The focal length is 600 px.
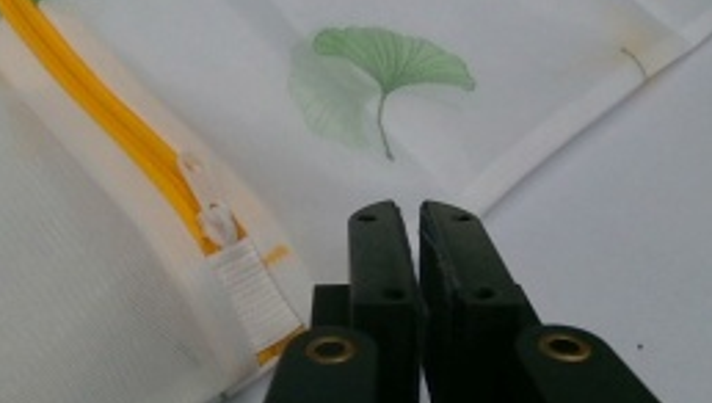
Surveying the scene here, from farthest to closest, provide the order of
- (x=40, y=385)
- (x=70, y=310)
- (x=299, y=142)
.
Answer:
(x=299, y=142) → (x=70, y=310) → (x=40, y=385)

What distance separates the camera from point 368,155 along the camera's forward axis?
185mm

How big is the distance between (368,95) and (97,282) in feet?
0.333

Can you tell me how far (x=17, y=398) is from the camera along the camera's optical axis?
0.111m

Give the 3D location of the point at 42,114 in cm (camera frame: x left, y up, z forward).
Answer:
(8.4, 2.3, 16.1)

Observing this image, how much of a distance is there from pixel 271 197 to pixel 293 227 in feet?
0.036

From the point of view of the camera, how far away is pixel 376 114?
0.636 feet

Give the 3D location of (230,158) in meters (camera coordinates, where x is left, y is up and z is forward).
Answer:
(0.035, 0.012, 0.170)

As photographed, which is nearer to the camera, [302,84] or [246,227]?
[246,227]

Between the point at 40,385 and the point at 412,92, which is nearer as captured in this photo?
the point at 40,385

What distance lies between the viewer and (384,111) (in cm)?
19.6

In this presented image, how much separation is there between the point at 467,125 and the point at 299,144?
0.060 m

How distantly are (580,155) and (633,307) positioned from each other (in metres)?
0.057

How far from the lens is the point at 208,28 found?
0.633 feet

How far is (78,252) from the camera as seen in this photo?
5.74 inches

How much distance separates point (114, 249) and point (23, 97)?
0.053 m

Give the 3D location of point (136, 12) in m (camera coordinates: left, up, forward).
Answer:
(0.069, 0.059, 0.189)

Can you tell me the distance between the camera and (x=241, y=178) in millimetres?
167

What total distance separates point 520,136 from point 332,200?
7.6 cm

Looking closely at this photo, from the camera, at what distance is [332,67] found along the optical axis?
0.654ft

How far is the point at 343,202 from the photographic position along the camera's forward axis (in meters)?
0.174

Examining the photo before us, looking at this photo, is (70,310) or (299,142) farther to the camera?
(299,142)

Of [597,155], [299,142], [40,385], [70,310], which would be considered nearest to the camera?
[40,385]
